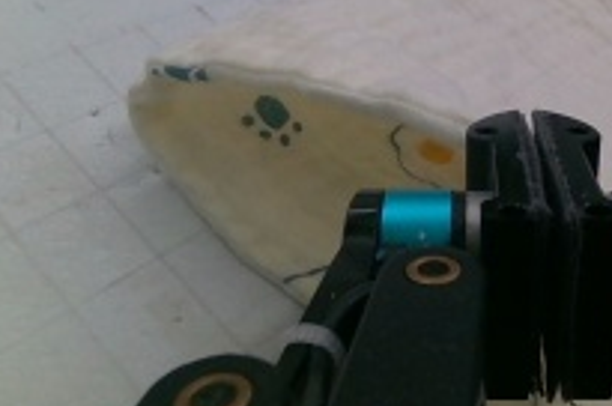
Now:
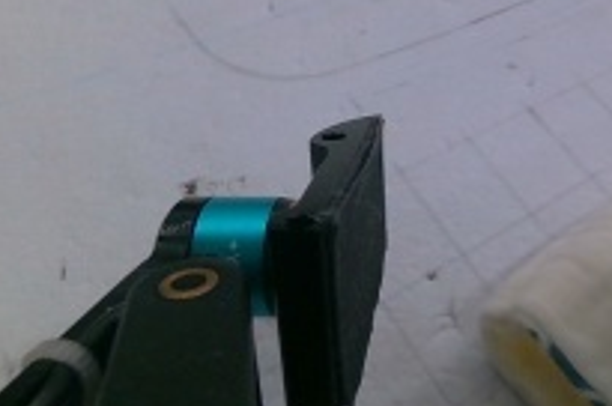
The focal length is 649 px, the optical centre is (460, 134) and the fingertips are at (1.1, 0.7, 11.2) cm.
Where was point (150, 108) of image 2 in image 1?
out of view
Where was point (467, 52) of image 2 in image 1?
out of view
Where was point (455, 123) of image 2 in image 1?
[130, 18]
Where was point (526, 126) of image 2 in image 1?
[194, 19]
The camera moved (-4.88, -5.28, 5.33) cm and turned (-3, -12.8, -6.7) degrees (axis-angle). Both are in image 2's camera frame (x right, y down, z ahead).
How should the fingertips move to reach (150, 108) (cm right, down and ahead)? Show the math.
In image 1: out of view, so can't triangulate
Depth by eye ≈ 14.4 cm
Right of the camera = (x - centre x) × depth / focal length = (150 - 460) × 14.4 / 649 = -6.9 cm
Down from the camera = (y - centre y) × depth / focal length = (108 - 134) × 14.4 / 649 = -0.6 cm
From the fingertips = (right, down, depth) - fingertips = (-6.9, -0.6, 14.4) - (1.1, 0.7, 11.2) = (-8.0, -1.3, 3.2) cm
Would the fingertips close on that exact spot? no
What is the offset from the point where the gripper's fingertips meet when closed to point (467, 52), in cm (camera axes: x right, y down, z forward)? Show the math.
In image 1: out of view, so can't triangulate
Depth by eye ≈ 17.5 cm
Right of the camera = (x - centre x) × depth / focal length = (467 - 460) × 17.5 / 649 = 0.2 cm
Down from the camera = (y - centre y) × depth / focal length = (52 - 134) × 17.5 / 649 = -2.2 cm
From the fingertips = (right, down, depth) - fingertips = (0.2, -2.2, 17.5) - (1.1, 0.7, 11.2) = (-0.9, -2.9, 6.3) cm
Would the fingertips close on that exact spot? no
